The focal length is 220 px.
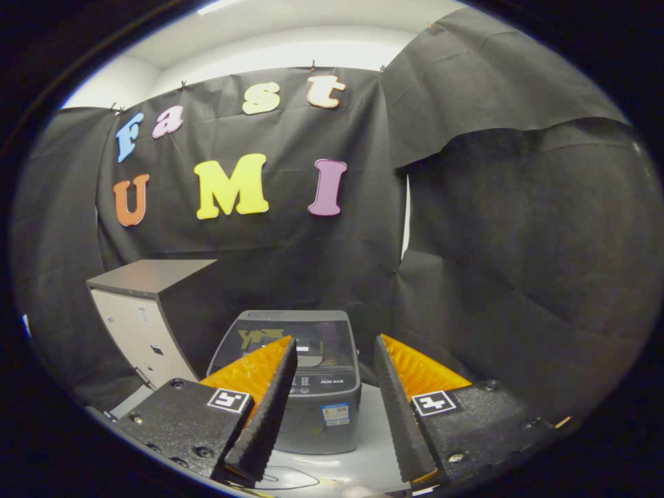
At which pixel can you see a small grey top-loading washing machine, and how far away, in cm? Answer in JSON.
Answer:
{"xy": [309, 387], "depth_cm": 39.4}

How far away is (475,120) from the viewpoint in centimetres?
38.3

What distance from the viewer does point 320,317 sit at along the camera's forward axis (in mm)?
670

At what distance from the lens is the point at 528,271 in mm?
352

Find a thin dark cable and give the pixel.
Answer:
[288, 477]

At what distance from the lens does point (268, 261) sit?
1014 millimetres

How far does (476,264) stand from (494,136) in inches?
16.19

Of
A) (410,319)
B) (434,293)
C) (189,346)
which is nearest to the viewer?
(189,346)

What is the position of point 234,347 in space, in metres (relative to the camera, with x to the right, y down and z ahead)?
(-0.278, 0.316, 0.526)

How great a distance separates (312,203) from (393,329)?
30.43 inches

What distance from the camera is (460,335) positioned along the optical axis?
0.573m

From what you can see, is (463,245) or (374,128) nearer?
(463,245)

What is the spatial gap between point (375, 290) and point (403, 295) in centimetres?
15.2

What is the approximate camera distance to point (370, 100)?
0.889 meters

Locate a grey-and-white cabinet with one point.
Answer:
(146,321)

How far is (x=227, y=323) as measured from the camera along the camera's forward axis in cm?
72.9

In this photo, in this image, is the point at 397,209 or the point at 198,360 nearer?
the point at 198,360

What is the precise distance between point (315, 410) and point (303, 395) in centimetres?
7.4

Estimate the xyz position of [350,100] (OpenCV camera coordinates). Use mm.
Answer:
(81, -875, 892)

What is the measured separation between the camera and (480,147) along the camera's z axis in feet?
1.438

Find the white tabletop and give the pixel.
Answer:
[371, 443]
